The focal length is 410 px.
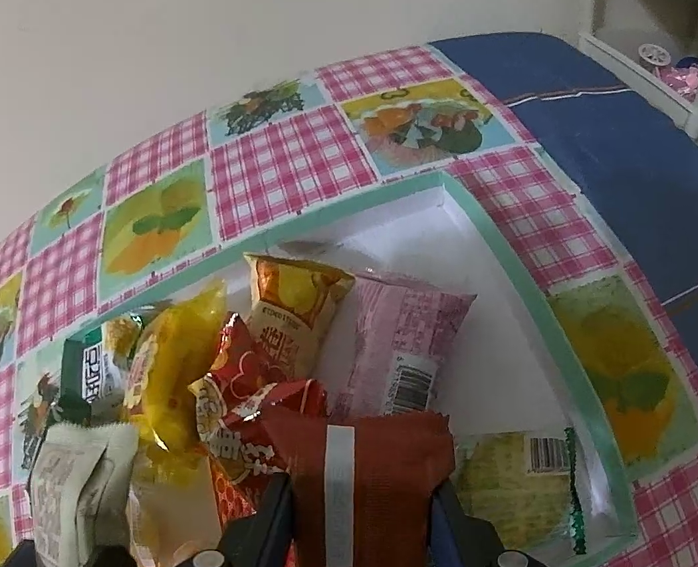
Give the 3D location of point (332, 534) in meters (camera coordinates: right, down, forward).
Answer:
(-0.005, 0.068, 0.097)

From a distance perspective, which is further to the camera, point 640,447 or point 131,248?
point 131,248

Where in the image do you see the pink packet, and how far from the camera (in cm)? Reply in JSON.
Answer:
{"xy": [401, 334], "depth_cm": 18.1}

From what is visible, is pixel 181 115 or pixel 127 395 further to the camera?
pixel 181 115

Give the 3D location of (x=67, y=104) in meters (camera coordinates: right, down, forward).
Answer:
(-0.306, -0.222, 0.348)

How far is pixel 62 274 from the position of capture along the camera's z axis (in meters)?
0.33

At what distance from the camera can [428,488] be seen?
0.10m

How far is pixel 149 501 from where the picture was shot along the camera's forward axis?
7.10 inches

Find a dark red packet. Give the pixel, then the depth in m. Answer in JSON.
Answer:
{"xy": [368, 493], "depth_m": 0.100}

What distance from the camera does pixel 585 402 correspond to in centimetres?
16.2

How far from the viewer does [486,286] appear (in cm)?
22.8

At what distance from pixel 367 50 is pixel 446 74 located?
0.343ft

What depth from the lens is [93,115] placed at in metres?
0.37

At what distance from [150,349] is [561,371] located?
0.689ft

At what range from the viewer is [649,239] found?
230mm

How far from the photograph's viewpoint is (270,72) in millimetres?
410

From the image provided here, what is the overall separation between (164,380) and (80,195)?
33.8 cm

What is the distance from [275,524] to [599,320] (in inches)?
8.17

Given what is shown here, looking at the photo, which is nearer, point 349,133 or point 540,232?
point 540,232
